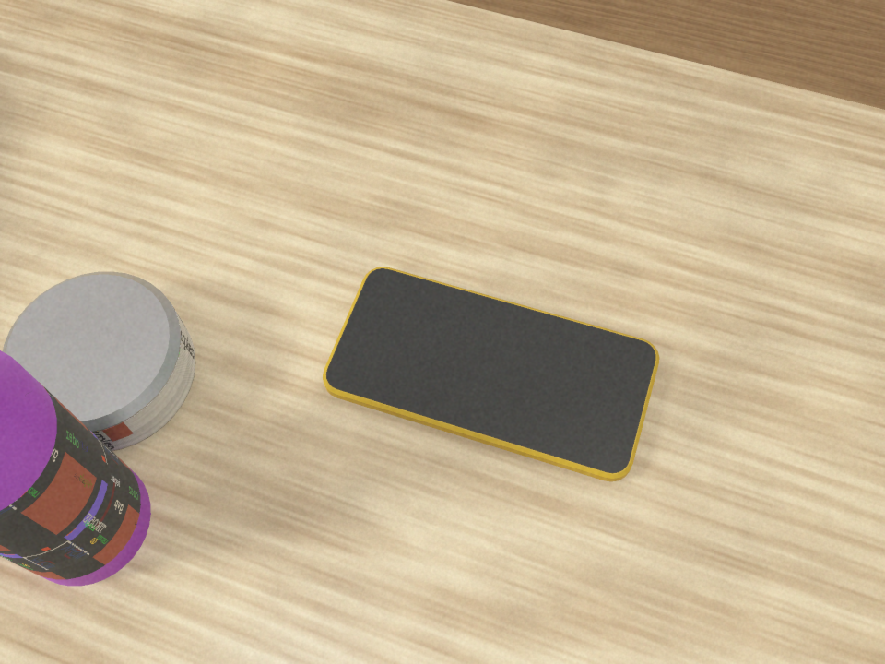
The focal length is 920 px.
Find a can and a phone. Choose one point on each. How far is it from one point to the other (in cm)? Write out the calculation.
Can: at (108, 353), depth ≈ 43.0 cm
Phone: at (495, 372), depth ≈ 44.9 cm
Gap across the image ≈ 18.2 cm
Depth gap = 44.9 − 43.0 = 1.9 cm
Distance = √(gap across the image² + depth gap²) = √(18.2² + 1.9²) = 18.3 cm
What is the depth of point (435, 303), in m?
0.467
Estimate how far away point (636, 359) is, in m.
0.450
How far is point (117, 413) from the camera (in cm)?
41.7
